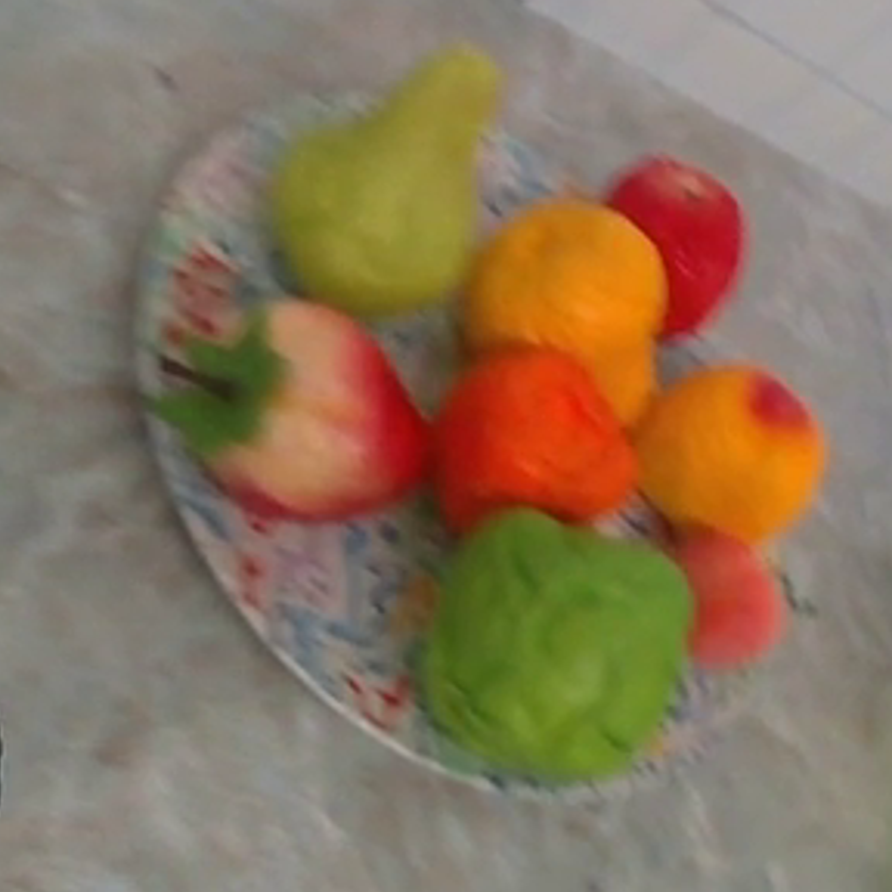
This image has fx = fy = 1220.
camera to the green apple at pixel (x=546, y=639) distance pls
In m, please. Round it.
Approximately 0.30m.
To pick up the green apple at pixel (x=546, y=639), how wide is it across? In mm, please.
Approximately 67mm.
